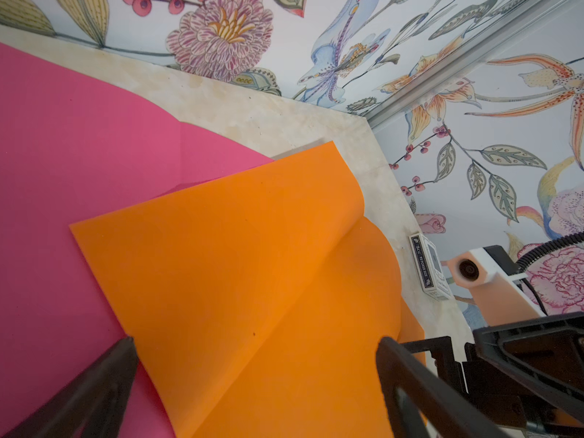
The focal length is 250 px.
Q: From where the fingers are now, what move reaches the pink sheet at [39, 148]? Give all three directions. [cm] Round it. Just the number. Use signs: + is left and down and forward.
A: 10, -6, 5
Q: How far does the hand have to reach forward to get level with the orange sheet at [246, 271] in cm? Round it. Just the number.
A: 6
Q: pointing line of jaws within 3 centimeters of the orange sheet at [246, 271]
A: yes
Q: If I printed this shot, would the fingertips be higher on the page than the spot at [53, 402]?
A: yes
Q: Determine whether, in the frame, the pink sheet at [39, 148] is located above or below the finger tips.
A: above
